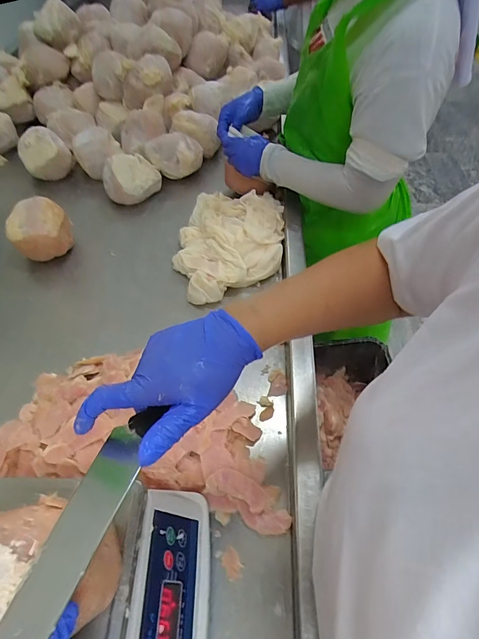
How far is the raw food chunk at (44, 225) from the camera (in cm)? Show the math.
Edges: (5, 229), (72, 229)
Real span ≈ 14.2 cm
Span in pixels = 72 − 5 = 67 px
Focal length ≈ 380 px
Distance from the camera = focal length × real span ÷ span in pixels = 380 × 14.2 ÷ 67 = 80.5 cm
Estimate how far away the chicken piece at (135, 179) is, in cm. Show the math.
Edges: (102, 179), (162, 179)
Real span ≈ 14.5 cm
Span in pixels = 162 − 102 = 60 px
Distance from the camera = focal length × real span ÷ span in pixels = 380 × 14.5 ÷ 60 = 91.8 cm
